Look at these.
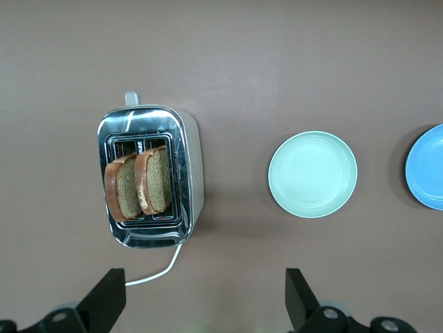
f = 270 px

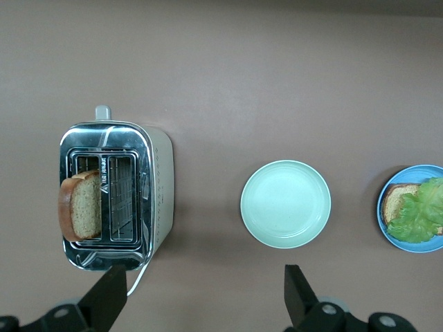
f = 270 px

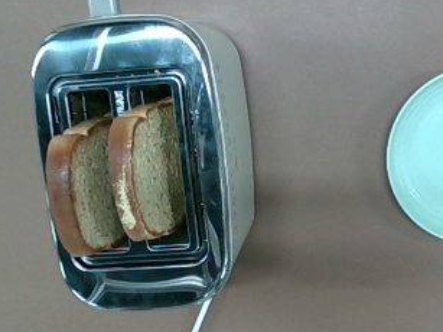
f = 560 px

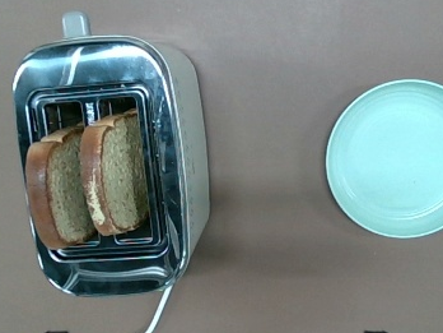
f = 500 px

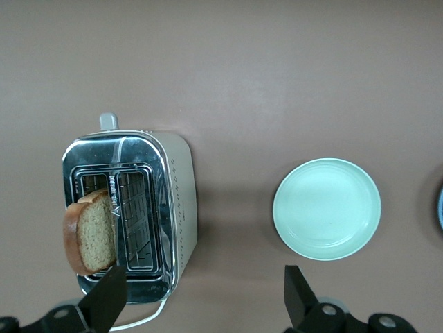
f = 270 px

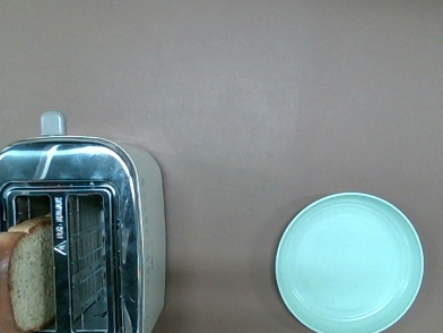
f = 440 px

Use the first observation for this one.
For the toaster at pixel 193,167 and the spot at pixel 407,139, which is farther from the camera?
Out of the toaster at pixel 193,167 and the spot at pixel 407,139, the one further from the camera is the spot at pixel 407,139.

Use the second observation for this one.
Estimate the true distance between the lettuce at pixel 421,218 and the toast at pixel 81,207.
As the crow flies, the lettuce at pixel 421,218 to the toast at pixel 81,207 is 670 mm.

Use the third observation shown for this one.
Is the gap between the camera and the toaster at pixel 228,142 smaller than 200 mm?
No

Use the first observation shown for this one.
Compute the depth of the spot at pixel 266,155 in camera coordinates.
The distance from the camera to the spot at pixel 266,155 is 623 mm.

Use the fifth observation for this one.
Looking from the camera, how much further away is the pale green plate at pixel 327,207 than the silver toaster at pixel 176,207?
Along the optical axis, the pale green plate at pixel 327,207 is offset behind the silver toaster at pixel 176,207 by 136 mm.

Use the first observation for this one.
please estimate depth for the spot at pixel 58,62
The range from the camera to the spot at pixel 58,62 is 616 mm.

